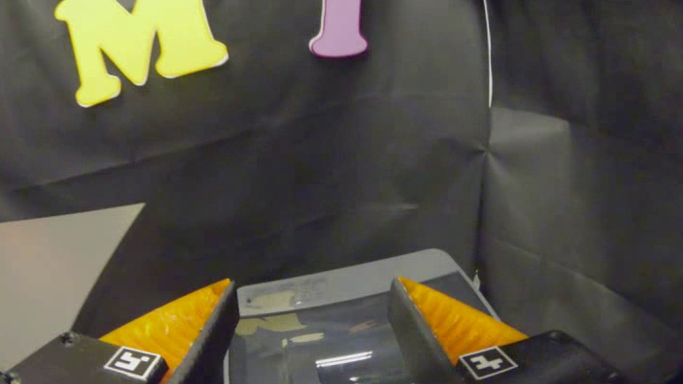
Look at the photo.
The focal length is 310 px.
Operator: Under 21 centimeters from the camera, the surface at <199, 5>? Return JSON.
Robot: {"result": false}
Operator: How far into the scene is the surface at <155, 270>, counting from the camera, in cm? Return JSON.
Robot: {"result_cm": 33.2}
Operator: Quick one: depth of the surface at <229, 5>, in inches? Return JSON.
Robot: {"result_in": 17.6}
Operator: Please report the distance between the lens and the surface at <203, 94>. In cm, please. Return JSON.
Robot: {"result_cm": 54.5}
